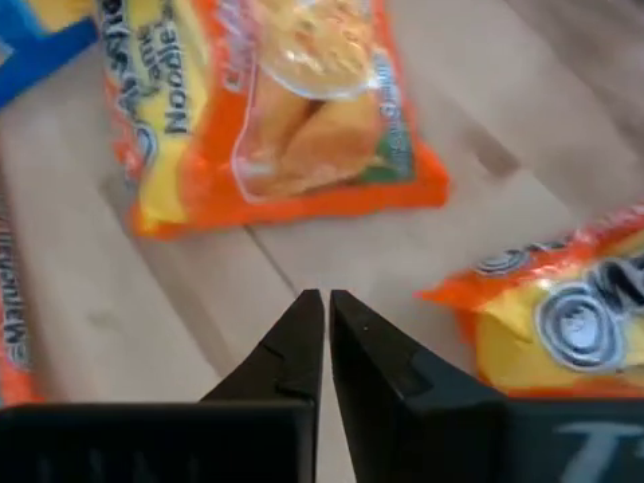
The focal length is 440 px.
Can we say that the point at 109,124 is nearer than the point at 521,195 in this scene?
No

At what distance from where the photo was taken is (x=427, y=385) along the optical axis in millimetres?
62

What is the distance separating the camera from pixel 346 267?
157 millimetres

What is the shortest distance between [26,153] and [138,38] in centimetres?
9.9

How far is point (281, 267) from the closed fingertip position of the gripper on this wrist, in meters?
0.057

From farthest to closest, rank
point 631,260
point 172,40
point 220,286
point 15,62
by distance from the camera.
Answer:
point 15,62 → point 220,286 → point 172,40 → point 631,260

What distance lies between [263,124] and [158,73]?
0.042m

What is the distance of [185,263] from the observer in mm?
174

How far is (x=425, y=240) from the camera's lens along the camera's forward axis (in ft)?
0.496

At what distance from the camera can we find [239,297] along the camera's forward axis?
0.546ft

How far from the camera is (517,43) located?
15.0 centimetres

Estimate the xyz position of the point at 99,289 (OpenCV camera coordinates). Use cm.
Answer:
(-9.7, 2.1, 18.3)

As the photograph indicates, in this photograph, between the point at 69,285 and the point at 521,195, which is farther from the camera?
the point at 69,285

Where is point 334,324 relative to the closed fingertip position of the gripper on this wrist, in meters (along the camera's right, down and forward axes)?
(0.000, -0.001, -0.019)

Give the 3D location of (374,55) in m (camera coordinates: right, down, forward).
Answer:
(0.016, -0.058, 0.137)

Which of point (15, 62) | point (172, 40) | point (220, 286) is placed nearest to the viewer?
point (172, 40)

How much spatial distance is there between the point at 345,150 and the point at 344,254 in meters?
0.039

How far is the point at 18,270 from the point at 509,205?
0.690 ft

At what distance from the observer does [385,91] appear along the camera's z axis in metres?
0.136

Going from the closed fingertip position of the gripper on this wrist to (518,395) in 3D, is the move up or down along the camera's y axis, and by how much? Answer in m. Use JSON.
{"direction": "down", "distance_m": 0.023}

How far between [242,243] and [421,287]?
2.70 inches

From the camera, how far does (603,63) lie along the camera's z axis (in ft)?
0.468

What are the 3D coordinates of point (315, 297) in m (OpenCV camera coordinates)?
(-0.002, 0.013, 0.101)

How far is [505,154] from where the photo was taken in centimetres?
14.7

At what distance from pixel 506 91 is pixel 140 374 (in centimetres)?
17.3

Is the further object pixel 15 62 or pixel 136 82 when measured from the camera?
pixel 15 62

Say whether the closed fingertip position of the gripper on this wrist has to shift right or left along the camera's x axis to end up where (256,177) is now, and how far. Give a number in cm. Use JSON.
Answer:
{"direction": "left", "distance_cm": 2.4}
